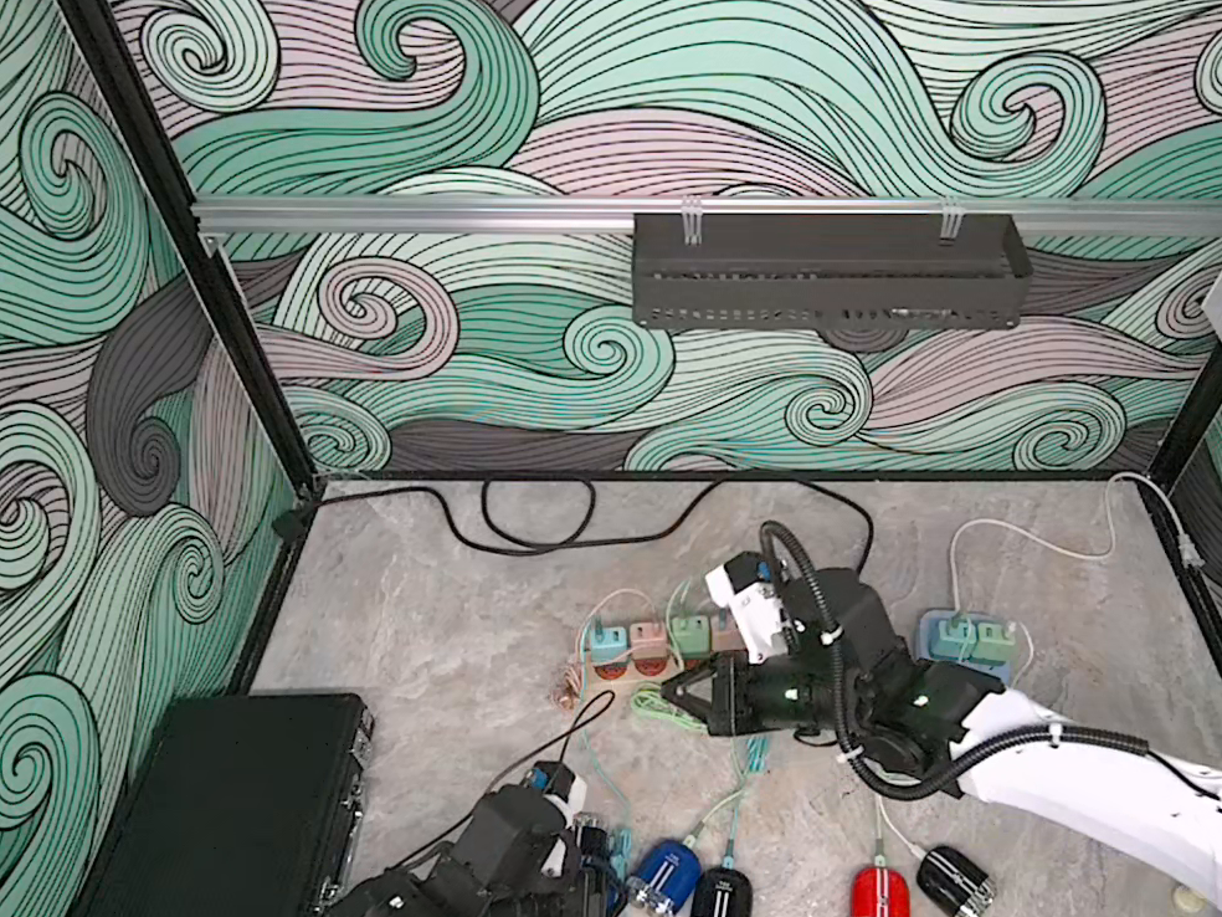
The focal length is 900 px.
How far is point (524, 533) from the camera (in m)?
1.171
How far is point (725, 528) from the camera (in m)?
1.189
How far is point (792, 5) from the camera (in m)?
0.830
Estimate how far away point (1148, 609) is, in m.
1.097
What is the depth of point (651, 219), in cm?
96.4
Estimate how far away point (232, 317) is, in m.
1.062
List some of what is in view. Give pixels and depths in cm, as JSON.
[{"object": "white power strip cable", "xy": [1194, 556], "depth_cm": 118.8}, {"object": "black electric shaver", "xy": [723, 908], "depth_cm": 83.5}]
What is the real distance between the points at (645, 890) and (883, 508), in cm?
59.6
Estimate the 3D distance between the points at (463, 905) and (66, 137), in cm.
76.1
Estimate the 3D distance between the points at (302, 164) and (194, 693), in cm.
59.0
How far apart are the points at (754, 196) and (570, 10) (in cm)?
25.4
